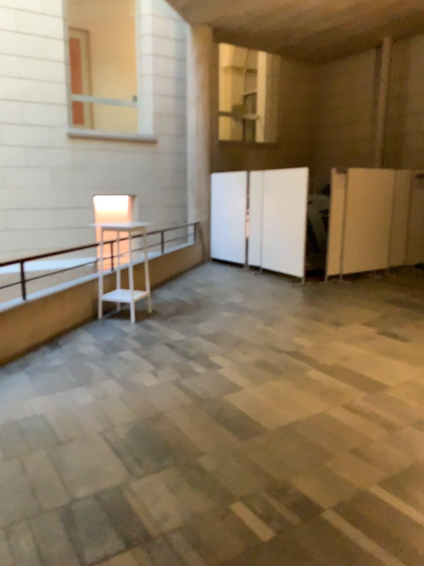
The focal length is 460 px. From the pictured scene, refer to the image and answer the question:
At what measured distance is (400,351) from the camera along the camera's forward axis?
4.51 metres

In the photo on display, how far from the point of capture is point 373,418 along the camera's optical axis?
3.27 m

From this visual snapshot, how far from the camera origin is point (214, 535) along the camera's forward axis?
2.17 meters

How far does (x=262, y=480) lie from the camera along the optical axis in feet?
8.46

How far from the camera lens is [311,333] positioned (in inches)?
196

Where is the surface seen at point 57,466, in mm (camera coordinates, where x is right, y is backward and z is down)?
(-893, -2678, 1101)

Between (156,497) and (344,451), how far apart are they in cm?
120

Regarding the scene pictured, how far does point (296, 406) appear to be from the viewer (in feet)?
11.2

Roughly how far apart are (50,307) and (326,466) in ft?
10.6

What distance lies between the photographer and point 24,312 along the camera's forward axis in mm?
4504

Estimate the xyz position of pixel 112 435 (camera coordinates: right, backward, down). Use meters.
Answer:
(-0.64, -3.01, 1.03)

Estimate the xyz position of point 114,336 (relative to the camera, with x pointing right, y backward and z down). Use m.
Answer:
(-1.03, -4.93, 0.63)

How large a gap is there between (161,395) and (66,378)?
2.91 ft

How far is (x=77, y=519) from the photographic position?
7.41 feet

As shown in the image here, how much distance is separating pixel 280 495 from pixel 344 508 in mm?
328

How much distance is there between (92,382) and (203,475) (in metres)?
1.53

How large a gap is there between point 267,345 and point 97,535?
2.80m

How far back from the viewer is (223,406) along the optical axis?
134 inches
